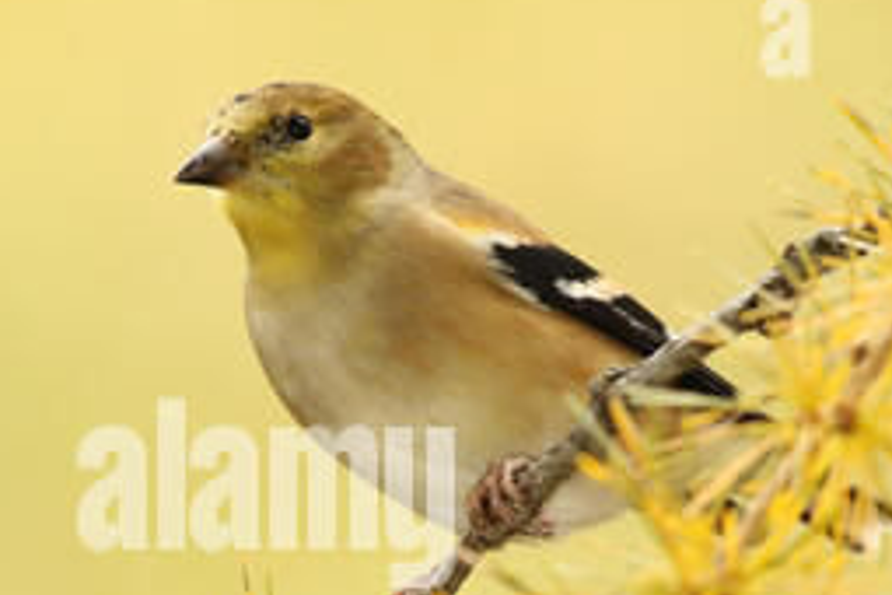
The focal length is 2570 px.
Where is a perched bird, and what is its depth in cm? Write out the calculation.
Position in the image: (414, 295)
Endpoints: (218, 120), (617, 498)
Size in pixels = √((617 − 218)² + (498 − 120)²) = 550 px
True size ≈ 8.7 cm
Depth = focal length × true size / size in pixels = 2570 × 8.7 / 550 = 40.7 cm
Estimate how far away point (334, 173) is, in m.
0.41
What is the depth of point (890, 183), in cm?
24.5
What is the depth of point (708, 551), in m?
0.23
